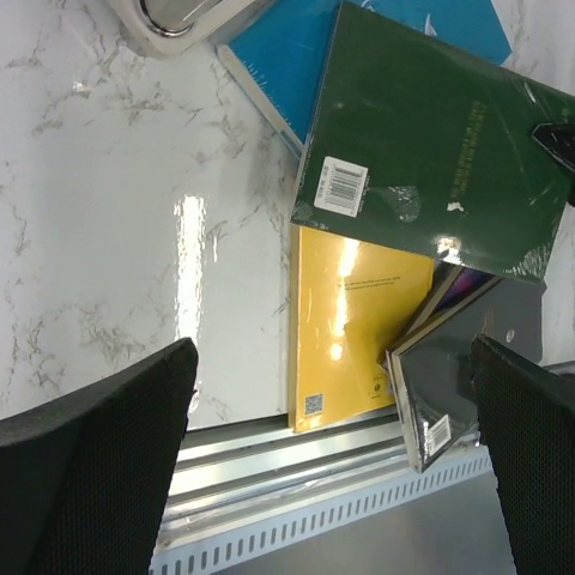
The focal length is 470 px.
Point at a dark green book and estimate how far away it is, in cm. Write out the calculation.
Location: (422, 162)
Edges: (414, 252), (467, 52)
Span in pixels = sqrt((467 - 414)^2 + (252 - 52)^2) = 207 px
True span ≈ 14.8 cm
Distance = focal length * true span / span in pixels = 470 * 14.8 / 207 = 33.6 cm
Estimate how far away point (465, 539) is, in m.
0.626
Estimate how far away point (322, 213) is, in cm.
32.3
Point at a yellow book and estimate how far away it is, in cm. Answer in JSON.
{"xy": [356, 290], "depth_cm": 40.5}
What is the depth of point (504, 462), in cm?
11.7
